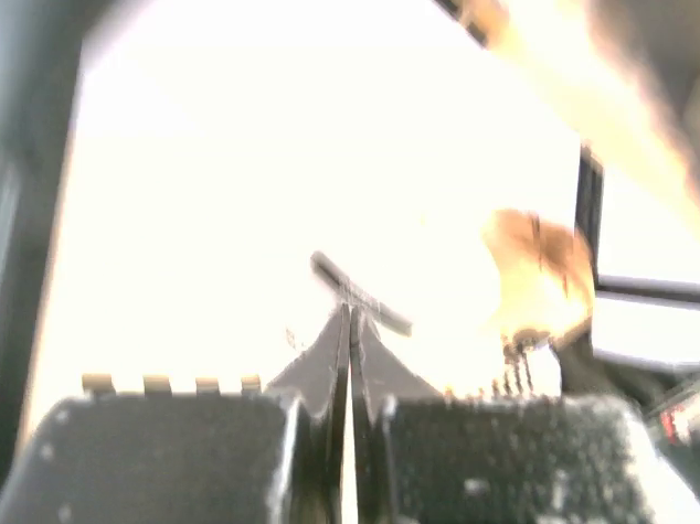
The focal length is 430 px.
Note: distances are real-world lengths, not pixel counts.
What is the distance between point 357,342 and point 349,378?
0.02 m

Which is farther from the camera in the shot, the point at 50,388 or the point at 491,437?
the point at 50,388

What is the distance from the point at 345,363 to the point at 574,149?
45.2 cm

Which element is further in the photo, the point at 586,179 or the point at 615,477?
the point at 586,179

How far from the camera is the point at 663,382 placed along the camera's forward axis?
12.36 inches

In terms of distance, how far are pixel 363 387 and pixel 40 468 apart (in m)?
0.06

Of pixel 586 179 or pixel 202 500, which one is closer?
pixel 202 500

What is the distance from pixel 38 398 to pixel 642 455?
0.19 meters

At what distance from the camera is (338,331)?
0.402ft

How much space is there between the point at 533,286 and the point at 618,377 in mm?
109

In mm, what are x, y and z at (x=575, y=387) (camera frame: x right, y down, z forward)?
(176, 98, 331)

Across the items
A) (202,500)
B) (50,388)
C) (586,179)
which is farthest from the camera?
(586,179)

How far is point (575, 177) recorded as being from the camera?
455 millimetres

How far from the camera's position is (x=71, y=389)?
0.551 feet

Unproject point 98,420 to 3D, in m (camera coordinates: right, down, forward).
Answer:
(-0.019, 0.012, 0.033)

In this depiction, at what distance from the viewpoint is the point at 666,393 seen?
307 millimetres

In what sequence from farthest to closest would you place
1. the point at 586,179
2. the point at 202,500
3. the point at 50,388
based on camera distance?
the point at 586,179 > the point at 50,388 > the point at 202,500

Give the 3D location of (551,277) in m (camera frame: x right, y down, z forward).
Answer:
(0.138, 0.011, 0.292)

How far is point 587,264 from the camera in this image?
317 millimetres

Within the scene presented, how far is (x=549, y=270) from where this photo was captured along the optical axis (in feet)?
0.96

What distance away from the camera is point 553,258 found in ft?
1.00

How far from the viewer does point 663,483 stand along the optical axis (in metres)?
0.03
